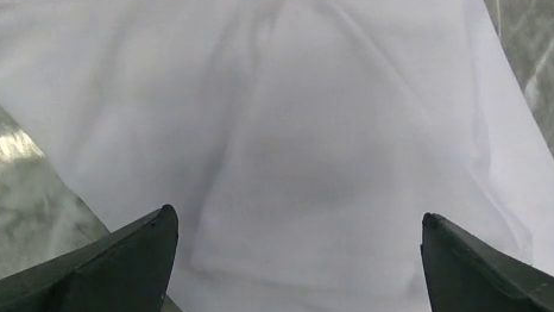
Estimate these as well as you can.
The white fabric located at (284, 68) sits 9.5 centimetres from the gripper's fingertips.
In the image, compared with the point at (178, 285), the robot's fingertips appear higher.
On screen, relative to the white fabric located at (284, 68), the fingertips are lower.
